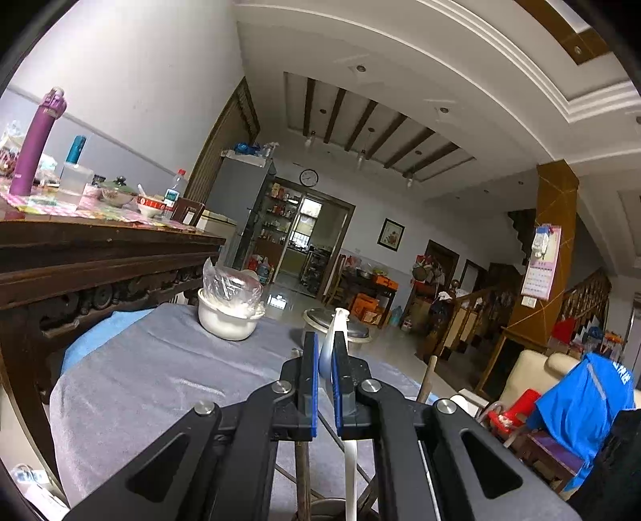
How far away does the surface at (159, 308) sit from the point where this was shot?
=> 53.8 cm
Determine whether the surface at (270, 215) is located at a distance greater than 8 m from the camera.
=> No
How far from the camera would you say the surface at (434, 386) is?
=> 226.6 cm
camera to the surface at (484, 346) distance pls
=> 280.5 cm
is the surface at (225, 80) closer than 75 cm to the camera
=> No
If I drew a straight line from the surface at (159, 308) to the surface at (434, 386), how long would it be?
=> 264.4 cm
